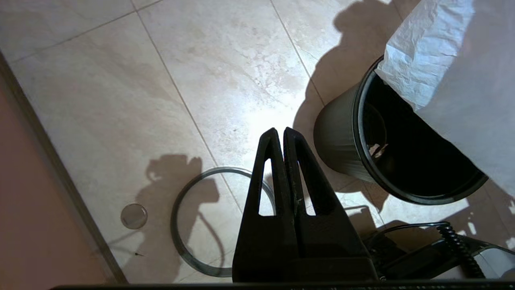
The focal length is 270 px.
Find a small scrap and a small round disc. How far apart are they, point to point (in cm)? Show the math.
Small scrap: at (376, 148), depth ≈ 64.8 cm
Small round disc: at (133, 216), depth ≈ 61.1 cm
Offset in the image plane ≈ 60.0 cm
Depth offset = 64.8 - 61.1 = 3.7 cm
Straight-line distance = √(offset in the image plane² + depth offset²) = √(60.0² + 3.7²) = 60.1 cm
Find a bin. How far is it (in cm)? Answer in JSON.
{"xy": [338, 136], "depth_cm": 49.0}
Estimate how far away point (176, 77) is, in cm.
63.2
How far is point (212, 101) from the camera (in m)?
0.64
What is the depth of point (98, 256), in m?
0.56
